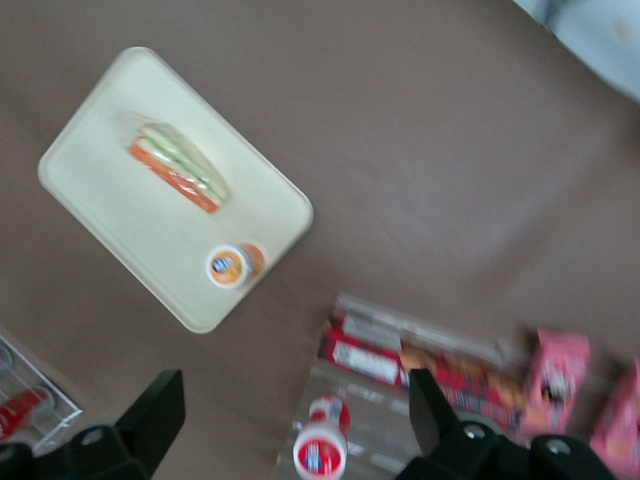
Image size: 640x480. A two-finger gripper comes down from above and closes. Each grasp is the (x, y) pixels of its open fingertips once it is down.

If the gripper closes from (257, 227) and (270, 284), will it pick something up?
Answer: No

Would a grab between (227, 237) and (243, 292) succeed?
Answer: Yes

